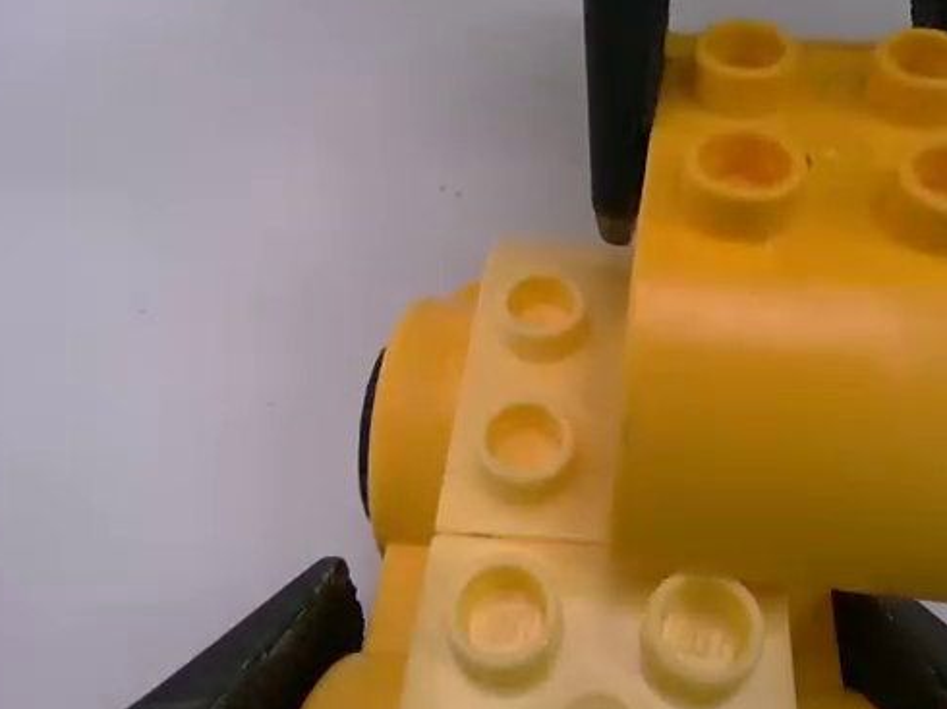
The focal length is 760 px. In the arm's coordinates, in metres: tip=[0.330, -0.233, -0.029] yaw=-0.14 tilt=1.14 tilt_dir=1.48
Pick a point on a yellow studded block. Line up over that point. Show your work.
Yellow studded block: pixel (563, 669)
Going straight down, the gripper lands at: (580, 603)
Gap right in the picture ≈ 0.002 m
Gap up in the picture ≈ -0.017 m
Picture right, in the arm's axes = (cos(yaw), sin(yaw)) = (cos(-0.14), sin(-0.14)) = (0.990, -0.140)
Picture up, in the arm's axes = (-sin(yaw), cos(yaw)) = (0.140, 0.990)
Move = gap right × picture right + gap up × picture up = 0.002 × (0.990, -0.140) + (-0.017) × (0.140, 0.990) = (0.000, -0.017) m
Goal = tip + move = (0.330, -0.233) + (0.000, -0.017) = (0.330, -0.250) m
Length of the move = √(0.000² + (-0.017)²) = 0.017 m
Lined up already (within 0.02 m)? 0.017 < 0.02, so yes
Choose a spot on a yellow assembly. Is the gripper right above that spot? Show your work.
Yellow assembly: pixel (640, 456)
Going straight down, the gripper lands at: (580, 603)
Gap right in the picture ≈ 0.009 m
Gap up in the picture ≈ -0.004 m
Picture right, in the arm's axes = (cos(yaw), sin(yaw)) = (cos(-0.14), sin(-0.14)) = (0.990, -0.140)
Picture up, in the arm's axes = (-sin(yaw), cos(yaw)) = (0.140, 0.990)
Move = gap right × picture right + gap up × picture up = 0.009 × (0.990, -0.140) + (-0.004) × (0.140, 0.990) = (0.008, -0.005) m
Goal = tip + move = (0.330, -0.233) + (0.008, -0.005) = (0.338, -0.238) m
Length of the move = √(0.008² + (-0.005)²) = 0.009 m
Lined up (within 0.02 m)? 0.009 < 0.02, so yes
